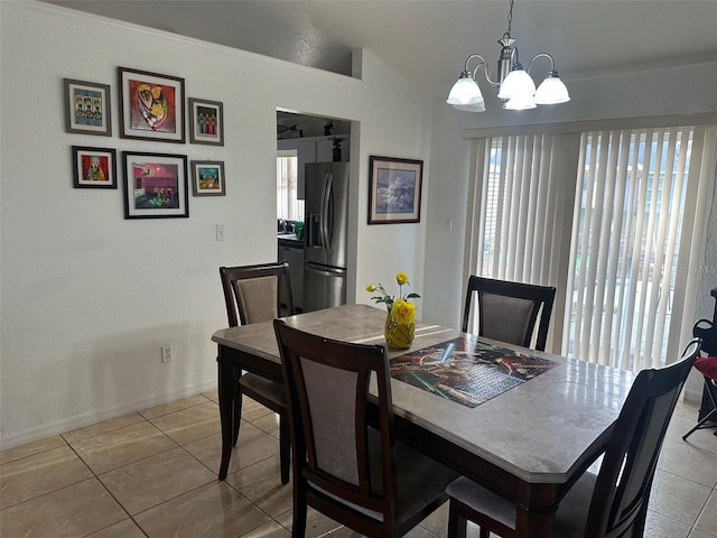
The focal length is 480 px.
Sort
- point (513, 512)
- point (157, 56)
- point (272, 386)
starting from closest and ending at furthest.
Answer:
point (513, 512)
point (272, 386)
point (157, 56)

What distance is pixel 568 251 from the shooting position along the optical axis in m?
3.86

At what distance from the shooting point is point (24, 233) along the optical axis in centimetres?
261

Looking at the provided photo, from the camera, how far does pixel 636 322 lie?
3.56 meters

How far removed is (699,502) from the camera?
2.36 m

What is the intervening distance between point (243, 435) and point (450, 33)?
3.14 m

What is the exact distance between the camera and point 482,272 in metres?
4.50

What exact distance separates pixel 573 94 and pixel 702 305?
1.81 metres

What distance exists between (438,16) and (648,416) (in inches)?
119

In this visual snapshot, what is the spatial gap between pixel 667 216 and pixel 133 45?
3.66 m

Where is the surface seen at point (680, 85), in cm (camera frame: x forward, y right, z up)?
(330, 219, 125)

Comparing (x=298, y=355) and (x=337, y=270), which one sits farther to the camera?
(x=337, y=270)

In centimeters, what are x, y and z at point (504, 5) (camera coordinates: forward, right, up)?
(309, 93, 168)

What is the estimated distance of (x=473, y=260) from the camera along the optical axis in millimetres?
4535

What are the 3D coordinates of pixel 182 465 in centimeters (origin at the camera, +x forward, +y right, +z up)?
(257, -93, -104)

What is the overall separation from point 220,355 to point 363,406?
3.55 ft

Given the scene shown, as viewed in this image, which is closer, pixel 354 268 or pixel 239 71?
pixel 239 71

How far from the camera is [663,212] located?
3400 millimetres

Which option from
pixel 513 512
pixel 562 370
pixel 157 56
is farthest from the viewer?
pixel 157 56

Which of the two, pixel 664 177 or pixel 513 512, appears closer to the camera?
pixel 513 512

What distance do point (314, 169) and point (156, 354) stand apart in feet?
7.99

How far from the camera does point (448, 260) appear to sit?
4.80 metres

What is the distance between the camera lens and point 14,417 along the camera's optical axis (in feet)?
8.89
